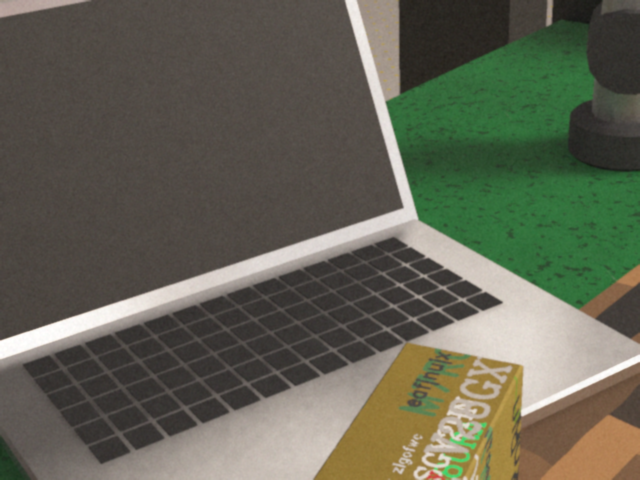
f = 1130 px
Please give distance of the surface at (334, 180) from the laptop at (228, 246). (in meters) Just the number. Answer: 0.091
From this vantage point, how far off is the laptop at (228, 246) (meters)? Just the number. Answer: 0.723
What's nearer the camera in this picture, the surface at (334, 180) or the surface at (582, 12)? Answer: surface at (334, 180)
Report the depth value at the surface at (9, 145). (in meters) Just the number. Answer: 0.661
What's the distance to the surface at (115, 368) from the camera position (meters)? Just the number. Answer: 0.636
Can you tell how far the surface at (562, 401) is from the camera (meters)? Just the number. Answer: 0.599
